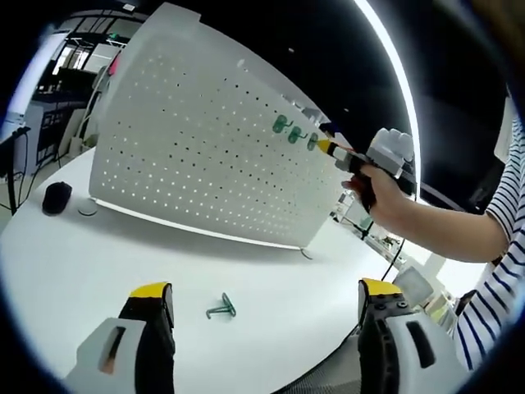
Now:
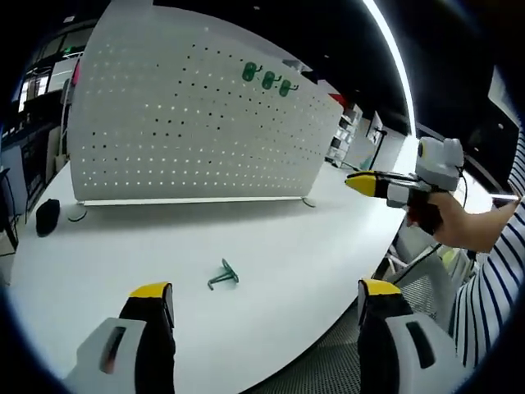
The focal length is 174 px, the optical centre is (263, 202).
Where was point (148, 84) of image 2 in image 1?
[176, 106]
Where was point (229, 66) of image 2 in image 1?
[254, 108]
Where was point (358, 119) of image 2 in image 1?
hidden
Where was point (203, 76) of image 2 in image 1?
[228, 113]
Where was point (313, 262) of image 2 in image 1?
[302, 311]
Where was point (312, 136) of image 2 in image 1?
[318, 189]
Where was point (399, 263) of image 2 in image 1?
hidden
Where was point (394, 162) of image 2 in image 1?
hidden
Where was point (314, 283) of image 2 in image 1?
[301, 331]
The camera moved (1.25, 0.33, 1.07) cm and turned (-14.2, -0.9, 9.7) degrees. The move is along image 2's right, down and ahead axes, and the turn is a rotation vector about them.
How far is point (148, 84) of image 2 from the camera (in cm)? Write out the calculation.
Same point in image 1: (176, 106)
Lens distortion: too large to triangulate
Depth by eye ≈ 19.6 cm
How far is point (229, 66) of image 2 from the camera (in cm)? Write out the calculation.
Same point in image 1: (254, 108)
Lens distortion: too large to triangulate
Depth by eye ≈ 25.6 cm
